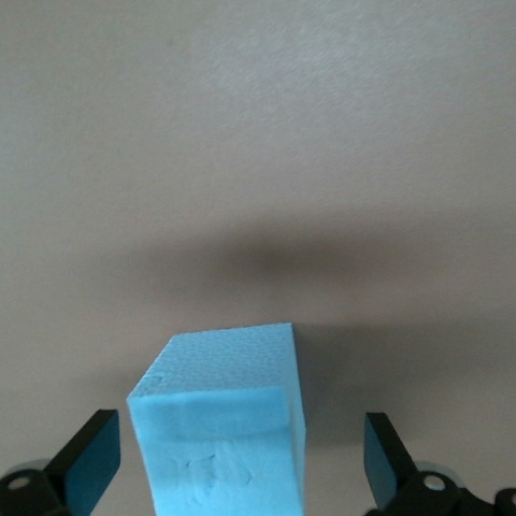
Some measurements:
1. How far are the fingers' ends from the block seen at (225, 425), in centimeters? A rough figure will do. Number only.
3
